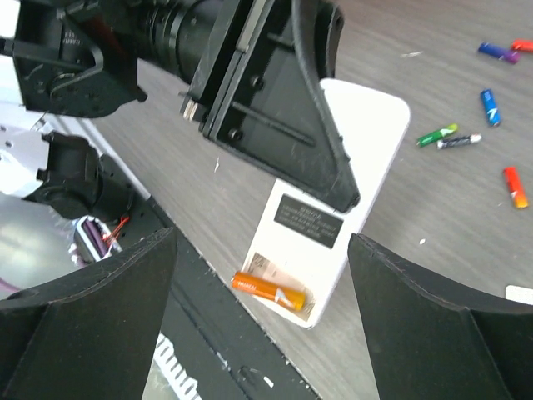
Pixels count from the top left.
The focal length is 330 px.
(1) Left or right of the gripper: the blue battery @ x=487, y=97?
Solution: Right
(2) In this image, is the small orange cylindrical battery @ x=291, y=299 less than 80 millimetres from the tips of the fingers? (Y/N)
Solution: Y
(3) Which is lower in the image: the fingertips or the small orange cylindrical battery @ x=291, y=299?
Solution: The small orange cylindrical battery @ x=291, y=299
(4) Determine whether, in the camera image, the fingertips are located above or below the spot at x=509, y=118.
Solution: Below
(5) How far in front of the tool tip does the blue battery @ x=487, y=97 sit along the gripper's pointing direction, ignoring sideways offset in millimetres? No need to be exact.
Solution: 230 millimetres
